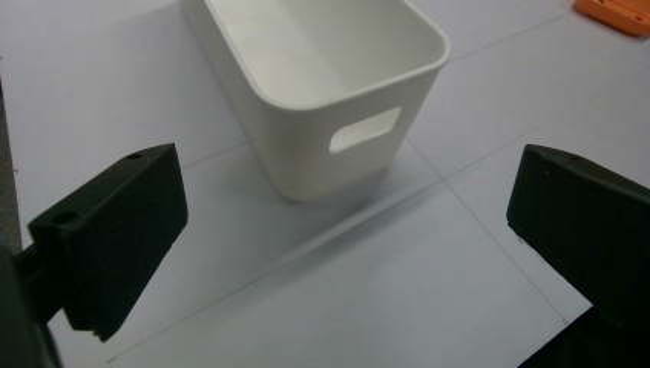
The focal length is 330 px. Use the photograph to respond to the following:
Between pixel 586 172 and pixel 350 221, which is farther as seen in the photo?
pixel 350 221

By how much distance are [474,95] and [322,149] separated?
0.175 metres

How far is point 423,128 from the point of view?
0.250m

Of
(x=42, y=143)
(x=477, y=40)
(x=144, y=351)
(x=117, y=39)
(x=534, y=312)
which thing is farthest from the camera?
(x=477, y=40)

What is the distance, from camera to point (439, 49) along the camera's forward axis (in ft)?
0.520

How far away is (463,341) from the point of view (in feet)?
0.571

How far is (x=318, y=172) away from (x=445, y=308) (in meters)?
0.103

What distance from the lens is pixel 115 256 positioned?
62 mm

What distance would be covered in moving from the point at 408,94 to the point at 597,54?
27.6cm

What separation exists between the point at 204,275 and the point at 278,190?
0.217 feet

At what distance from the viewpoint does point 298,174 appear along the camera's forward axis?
0.582 ft

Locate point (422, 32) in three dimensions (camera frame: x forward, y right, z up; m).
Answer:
(0.168, 0.050, 0.076)

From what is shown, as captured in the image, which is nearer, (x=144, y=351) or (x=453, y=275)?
(x=144, y=351)

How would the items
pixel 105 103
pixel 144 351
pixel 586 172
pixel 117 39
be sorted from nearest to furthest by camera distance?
pixel 586 172, pixel 144 351, pixel 105 103, pixel 117 39

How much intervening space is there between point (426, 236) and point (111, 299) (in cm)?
17.7

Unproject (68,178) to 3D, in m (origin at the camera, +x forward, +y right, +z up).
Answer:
(0.212, -0.165, 0.003)

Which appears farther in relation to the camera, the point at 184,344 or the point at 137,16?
the point at 137,16

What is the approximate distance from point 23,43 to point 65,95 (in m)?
0.080

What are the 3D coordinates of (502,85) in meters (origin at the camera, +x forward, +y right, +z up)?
(0.280, 0.151, 0.083)

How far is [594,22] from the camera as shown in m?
0.333

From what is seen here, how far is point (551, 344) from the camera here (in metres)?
0.177

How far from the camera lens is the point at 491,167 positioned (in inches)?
9.23

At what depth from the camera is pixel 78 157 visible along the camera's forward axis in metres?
0.221
